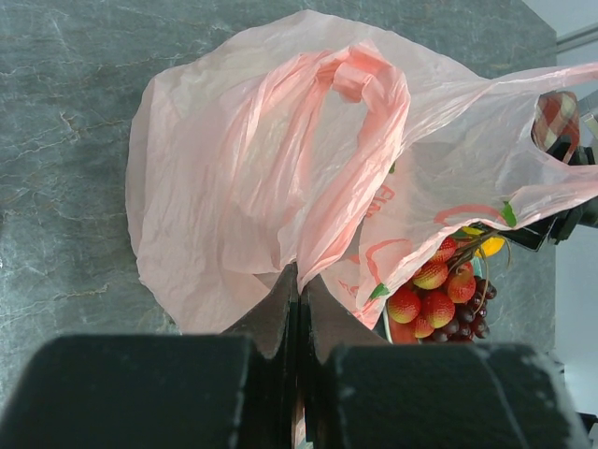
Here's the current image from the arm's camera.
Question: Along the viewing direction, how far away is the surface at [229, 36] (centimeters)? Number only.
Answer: 34.0

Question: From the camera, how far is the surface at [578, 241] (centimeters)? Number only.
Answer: 78.4

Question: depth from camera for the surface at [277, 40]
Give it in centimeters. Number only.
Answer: 28.6

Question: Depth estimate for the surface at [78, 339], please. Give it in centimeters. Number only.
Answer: 3.4

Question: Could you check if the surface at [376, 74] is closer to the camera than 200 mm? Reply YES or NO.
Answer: YES

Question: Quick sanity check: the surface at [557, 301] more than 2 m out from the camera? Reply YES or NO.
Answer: NO

